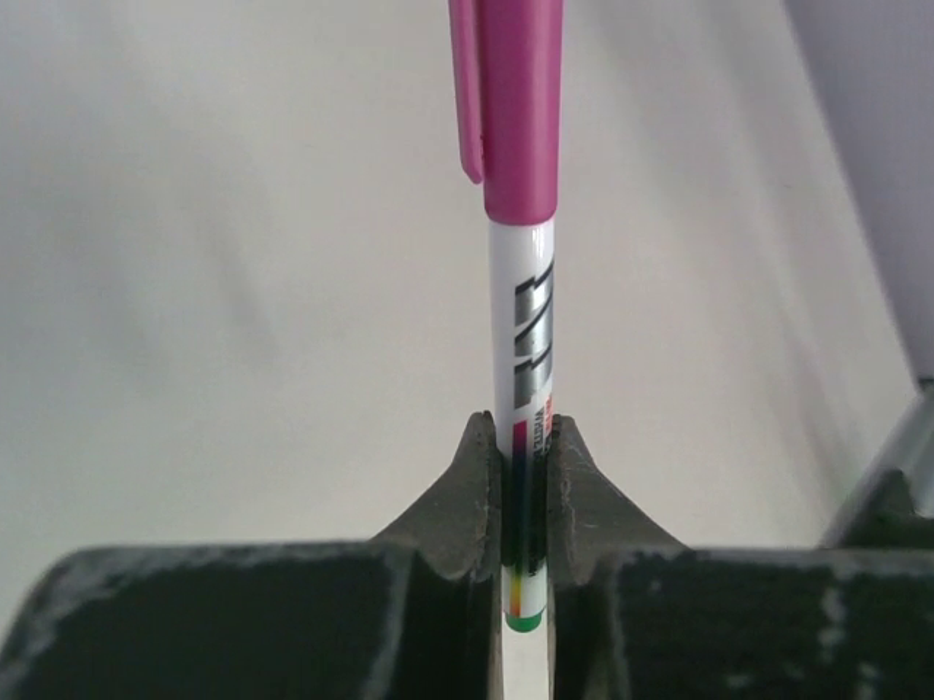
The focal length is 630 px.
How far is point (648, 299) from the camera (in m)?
0.355
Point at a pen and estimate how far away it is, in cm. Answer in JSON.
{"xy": [492, 152], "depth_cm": 8.5}
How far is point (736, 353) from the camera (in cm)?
41.0
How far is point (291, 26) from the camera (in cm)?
23.3
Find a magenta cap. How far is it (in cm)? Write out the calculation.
Position in the image: (521, 204)
Edge pixels: (457, 113), (559, 113)
Size in the image = 559 − 457 = 102 px
True size ≈ 1.4 cm
Depth = focal length × true size ÷ size in the image = 630 × 1.4 ÷ 102 = 8.6 cm
